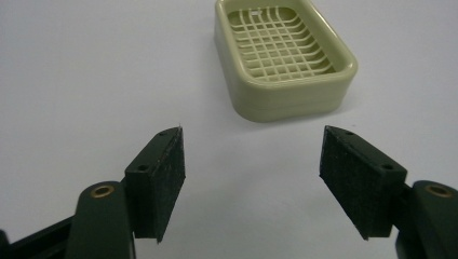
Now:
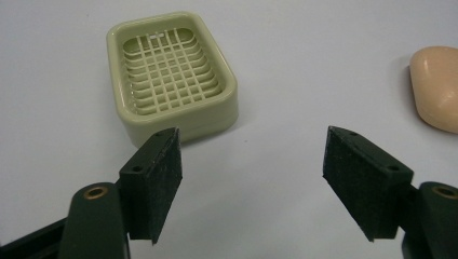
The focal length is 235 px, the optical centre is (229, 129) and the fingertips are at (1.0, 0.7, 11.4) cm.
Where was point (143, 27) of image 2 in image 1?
[247, 1]
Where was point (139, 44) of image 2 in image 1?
[241, 18]
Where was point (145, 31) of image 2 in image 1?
[248, 5]
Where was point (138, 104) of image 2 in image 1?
[250, 71]
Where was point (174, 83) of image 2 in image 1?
[281, 58]
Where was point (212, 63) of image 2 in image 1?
[323, 42]
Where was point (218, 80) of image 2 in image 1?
[330, 60]
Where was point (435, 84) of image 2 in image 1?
out of view
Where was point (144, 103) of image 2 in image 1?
[254, 71]
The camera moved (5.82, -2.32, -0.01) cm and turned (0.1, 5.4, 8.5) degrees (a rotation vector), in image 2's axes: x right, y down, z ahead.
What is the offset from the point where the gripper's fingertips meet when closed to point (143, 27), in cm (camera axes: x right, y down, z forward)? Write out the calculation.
Same point in image 1: (247, 1)
Lens distortion: small
Corrected for the turn = (247, 1) rotated by (-0.1, -5.4, -8.5) degrees = (206, 2)
Disparity in x = 206 - 143 = 63 px
Pixels from centre = 206 - 229 = -23 px
Depth = (focal length * move right - pixels from centre * move ahead) / disparity = (235 * 5.82 - (-23) * (-0.01)) / 63 = (1367.7 - 0.23) / 63 = 1367.47 / 63 = 21.7 cm
Right of the camera = (x - centre x) * depth / focal length = (143 - 229) * 21.7 / 235 = -7.9 cm
Down from the camera = (y - centre y) * depth / focal length = (27 - 129) * 21.7 / 235 = -9.4 cm
Offset = (right, down, depth) - fingertips = (-7.9, -9.4, 21.7) - (1.0, 0.7, 11.4) = (-8.9, -10.1, 10.3) cm
Between the fingers? no
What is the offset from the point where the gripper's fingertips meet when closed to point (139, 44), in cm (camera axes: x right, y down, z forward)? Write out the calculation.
Same point in image 1: (241, 18)
Lens distortion: small
Corrected for the turn = (241, 18) rotated by (-0.1, -5.4, -8.5) degrees = (202, 19)
Disparity in x = 202 - 139 = 63 px
Pixels from centre = 202 - 229 = -27 px
Depth = (focal length * move right - pixels from centre * move ahead) / disparity = (235 * 5.82 - (-27) * (-0.01)) / 63 = (1367.7 - 0.27) / 63 = 1367.43 / 63 = 21.7 cm
Right of the camera = (x - centre x) * depth / focal length = (139 - 229) * 21.7 / 235 = -8.3 cm
Down from the camera = (y - centre y) * depth / focal length = (44 - 129) * 21.7 / 235 = -7.8 cm
Offset = (right, down, depth) - fingertips = (-8.3, -7.8, 21.7) - (1.0, 0.7, 11.4) = (-9.3, -8.5, 10.3) cm
Between the fingers? no
